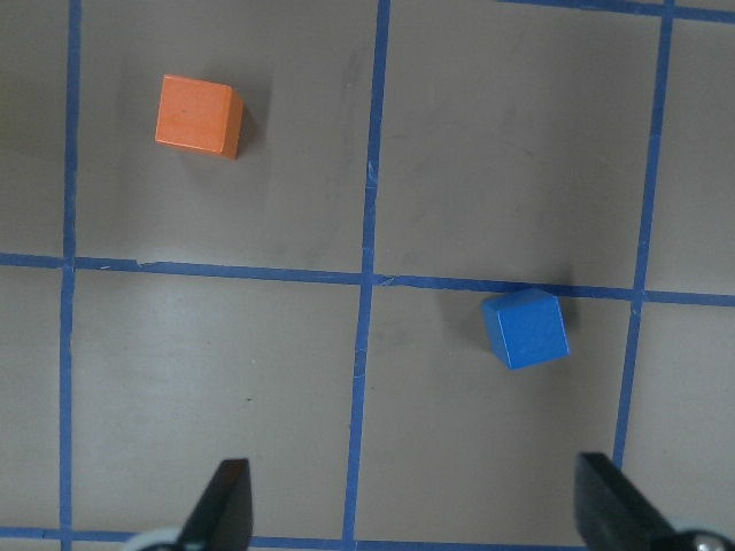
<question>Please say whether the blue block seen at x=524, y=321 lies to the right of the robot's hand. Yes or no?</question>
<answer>Yes</answer>
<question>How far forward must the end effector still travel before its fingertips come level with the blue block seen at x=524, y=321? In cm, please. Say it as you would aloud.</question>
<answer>Twenty-five centimetres</answer>
